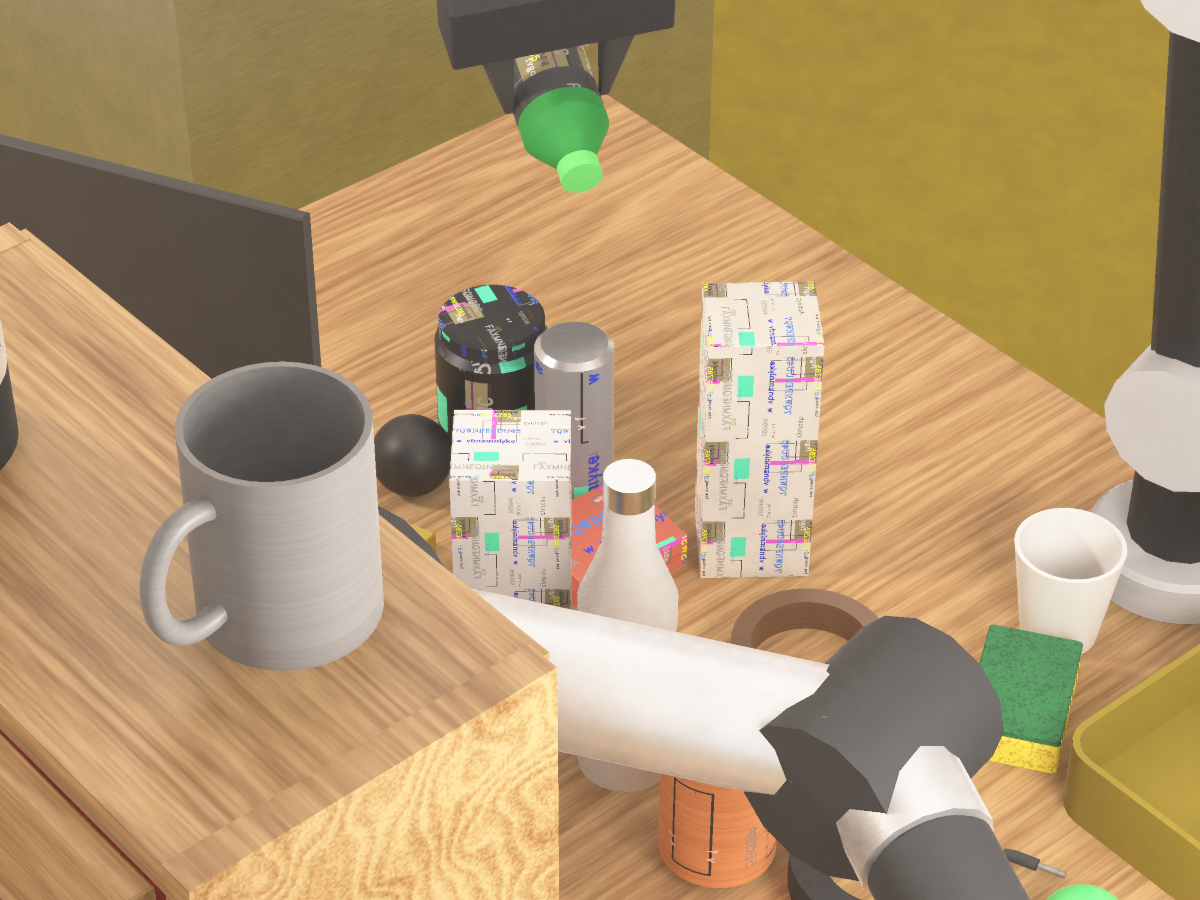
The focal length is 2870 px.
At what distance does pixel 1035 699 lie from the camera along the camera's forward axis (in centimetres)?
178.8

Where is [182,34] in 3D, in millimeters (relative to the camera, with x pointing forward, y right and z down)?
(2565, -374, -372)

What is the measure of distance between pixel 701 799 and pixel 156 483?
0.516 metres

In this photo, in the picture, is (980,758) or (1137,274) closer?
(980,758)

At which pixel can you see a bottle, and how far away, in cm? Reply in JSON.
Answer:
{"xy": [561, 114], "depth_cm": 200.4}

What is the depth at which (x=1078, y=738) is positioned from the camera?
1732mm

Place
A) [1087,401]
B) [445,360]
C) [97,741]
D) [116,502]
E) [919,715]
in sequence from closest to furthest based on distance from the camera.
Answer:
[97,741]
[116,502]
[919,715]
[445,360]
[1087,401]

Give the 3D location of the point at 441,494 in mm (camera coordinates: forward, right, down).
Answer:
(1981, -110, 31)

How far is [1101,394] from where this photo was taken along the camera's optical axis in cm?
304.7

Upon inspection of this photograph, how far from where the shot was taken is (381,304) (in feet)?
7.043

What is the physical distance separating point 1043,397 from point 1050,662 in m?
0.307

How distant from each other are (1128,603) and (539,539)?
42.7 cm

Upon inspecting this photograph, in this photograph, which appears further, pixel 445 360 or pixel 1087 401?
pixel 1087 401

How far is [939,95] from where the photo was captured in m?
3.489

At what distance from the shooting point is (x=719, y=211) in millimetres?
2240

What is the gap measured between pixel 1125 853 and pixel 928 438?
0.405 m

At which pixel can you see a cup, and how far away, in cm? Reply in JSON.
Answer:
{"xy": [1067, 572], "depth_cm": 187.9}

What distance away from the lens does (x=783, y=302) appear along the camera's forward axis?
182.4cm

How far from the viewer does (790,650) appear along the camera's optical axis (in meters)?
1.864
